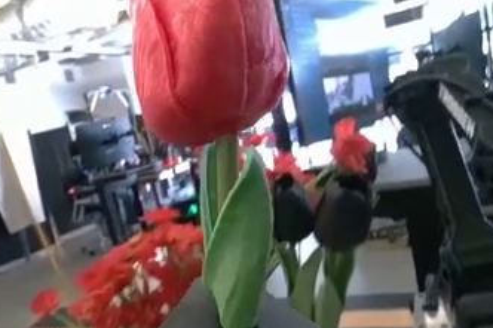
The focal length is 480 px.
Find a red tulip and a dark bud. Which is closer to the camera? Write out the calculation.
Red tulip: at (211, 61), depth: about 8.5 cm
Dark bud: at (293, 214), depth: about 29.6 cm
Depths: 8.5 < 29.6
Answer: red tulip
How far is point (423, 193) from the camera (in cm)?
113.1
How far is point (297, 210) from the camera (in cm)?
29.4
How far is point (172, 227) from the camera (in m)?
0.41
